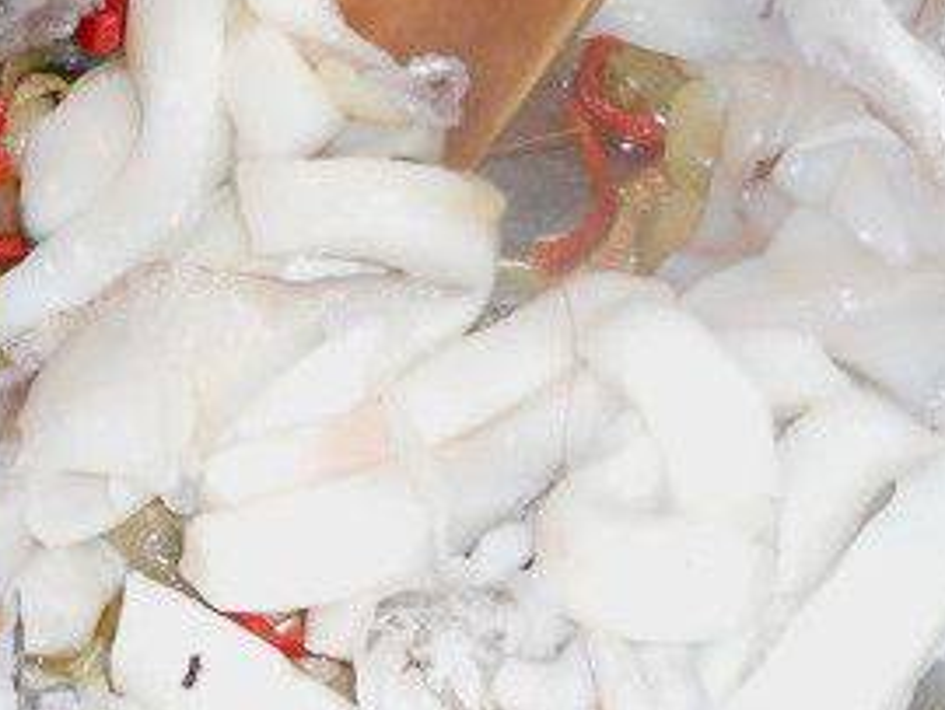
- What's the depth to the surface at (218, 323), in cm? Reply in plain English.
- The surface at (218, 323) sits about 37.1 cm away.
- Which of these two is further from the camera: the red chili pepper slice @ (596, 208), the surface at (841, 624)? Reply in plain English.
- The red chili pepper slice @ (596, 208) sits farther back.
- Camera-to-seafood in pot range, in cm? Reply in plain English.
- 37.4 cm.
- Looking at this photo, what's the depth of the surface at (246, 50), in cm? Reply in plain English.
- It's 39.1 cm away.
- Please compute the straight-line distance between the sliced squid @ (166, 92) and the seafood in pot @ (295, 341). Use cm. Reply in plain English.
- I'd say 4.1 cm.
